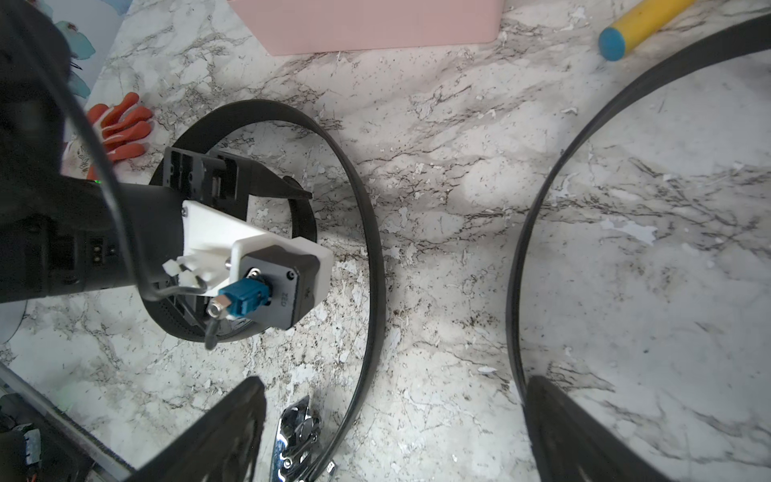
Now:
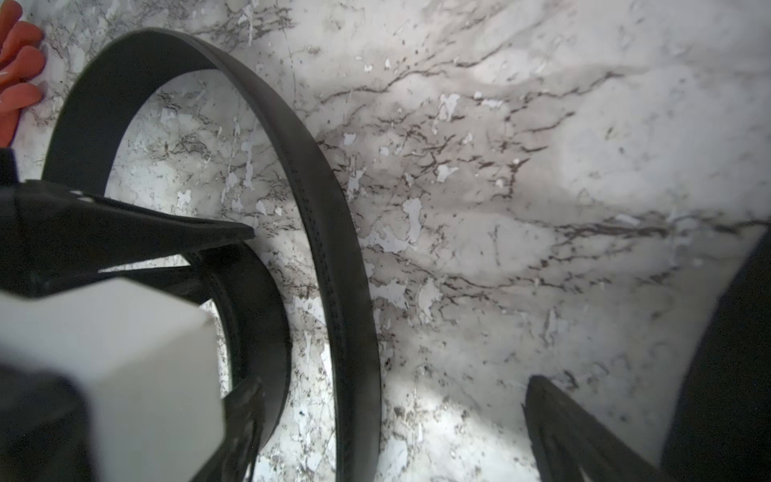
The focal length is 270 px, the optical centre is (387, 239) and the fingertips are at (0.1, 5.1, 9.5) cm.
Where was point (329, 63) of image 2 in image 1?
[361, 147]
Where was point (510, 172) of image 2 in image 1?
[445, 194]
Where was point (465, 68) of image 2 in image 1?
[426, 153]
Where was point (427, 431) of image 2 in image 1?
[411, 319]
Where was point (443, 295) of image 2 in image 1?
[418, 249]
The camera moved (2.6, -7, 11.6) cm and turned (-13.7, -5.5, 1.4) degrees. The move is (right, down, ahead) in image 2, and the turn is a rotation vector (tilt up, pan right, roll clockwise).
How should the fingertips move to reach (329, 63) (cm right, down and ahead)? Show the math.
In image 1: (361, 147)
Lens distortion: small
With the camera's turn undone = (361, 147) rotated by (13.7, 5.5, -1.4) degrees = (382, 68)
Shift in x = 382 - 329 = 53 px
Pixels from centre = 382 - 387 = -5 px
Depth = (focal length · move right - pixels from centre · move ahead) / shift = (270 · 2.6 - (-5) · 11.6) / 53 = (702 - (-58)) / 53 = 760 / 53 = 14.3 cm
Right of the camera ≈ -3.1 cm
Down from the camera ≈ -8.7 cm
Offset = (right, down, depth) - fingertips = (-3.1, -8.7, 14.3) - (0.1, 5.1, 9.5) = (-3.2, -13.8, 4.8) cm
Between the fingers? no
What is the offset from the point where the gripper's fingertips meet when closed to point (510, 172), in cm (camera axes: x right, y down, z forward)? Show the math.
In image 1: (445, 194)
Lens distortion: small, but non-square pixels can throw off triangulation
Depth by eye ≈ 10.4 cm
Right of the camera ≈ 4.7 cm
Down from the camera ≈ -2.4 cm
Offset = (right, down, depth) - fingertips = (4.7, -2.4, 10.4) - (0.1, 5.1, 9.5) = (4.6, -7.5, 0.9) cm
Between the fingers? no
